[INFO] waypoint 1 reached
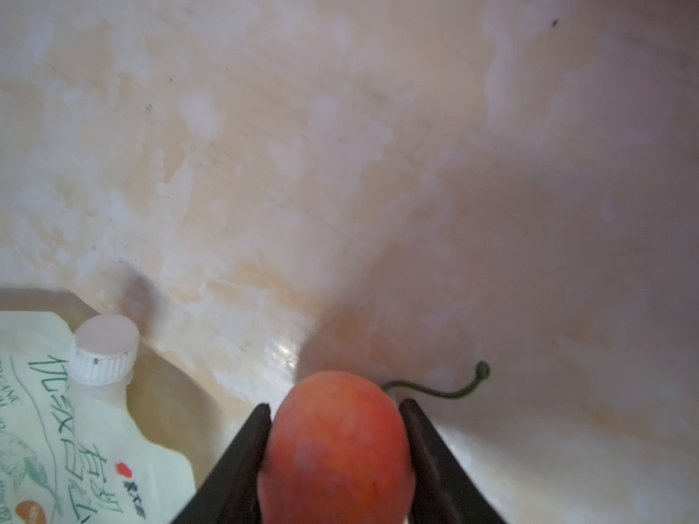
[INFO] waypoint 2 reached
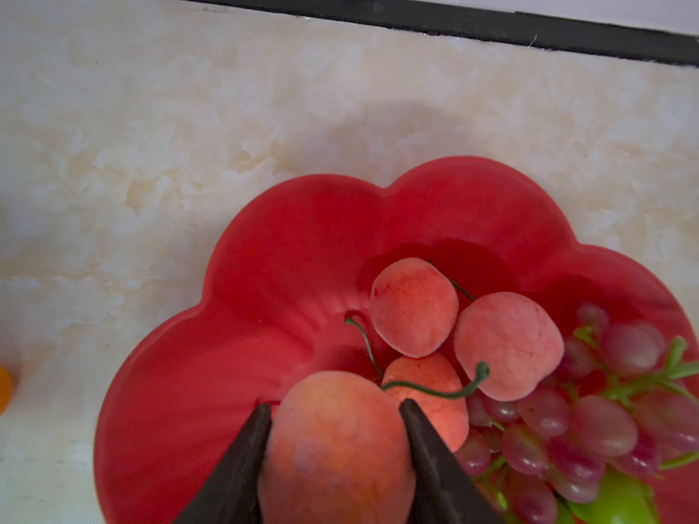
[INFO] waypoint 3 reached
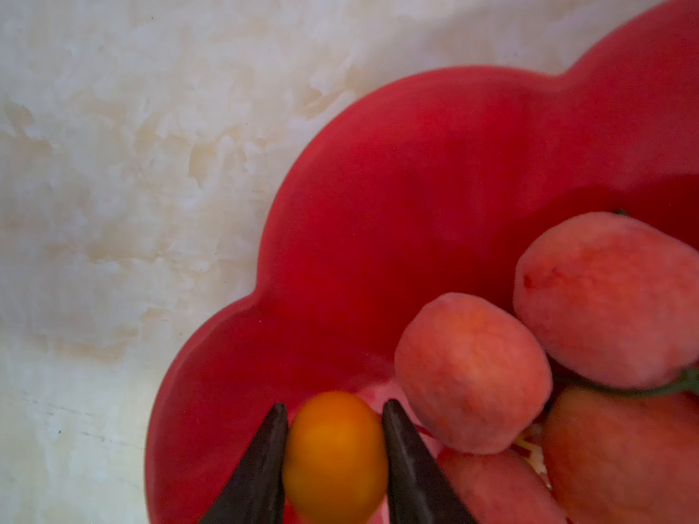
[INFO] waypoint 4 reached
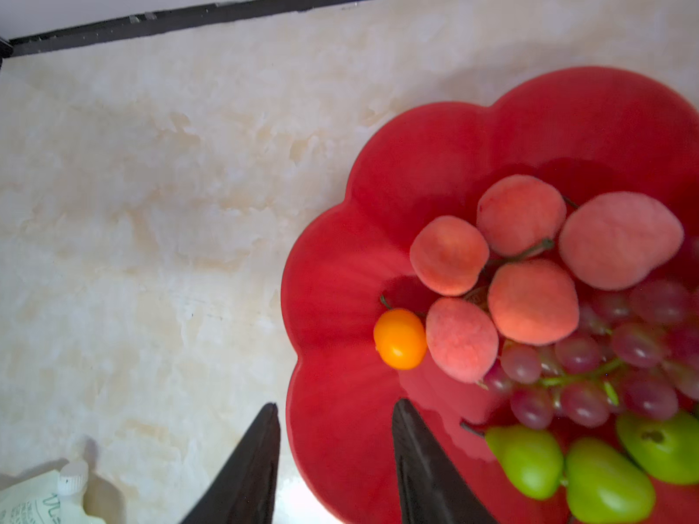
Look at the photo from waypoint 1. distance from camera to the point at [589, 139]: 3.1 inches
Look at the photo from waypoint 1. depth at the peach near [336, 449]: 2.7 inches
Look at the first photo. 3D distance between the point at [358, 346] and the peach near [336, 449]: 1.4 inches
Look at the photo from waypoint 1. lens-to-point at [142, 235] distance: 4.4 inches
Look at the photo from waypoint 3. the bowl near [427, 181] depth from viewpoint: 3.3 inches
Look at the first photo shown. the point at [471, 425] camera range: 3.9 inches
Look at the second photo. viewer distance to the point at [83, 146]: 6.4 inches
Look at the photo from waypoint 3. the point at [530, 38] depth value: 4.5 inches
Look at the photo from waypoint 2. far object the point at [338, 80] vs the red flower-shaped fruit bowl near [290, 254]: The point at [338, 80]
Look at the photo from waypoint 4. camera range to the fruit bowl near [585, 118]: 5.8 inches
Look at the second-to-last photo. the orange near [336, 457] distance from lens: 3.0 inches
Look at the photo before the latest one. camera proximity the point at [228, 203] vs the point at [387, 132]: The point at [387, 132]
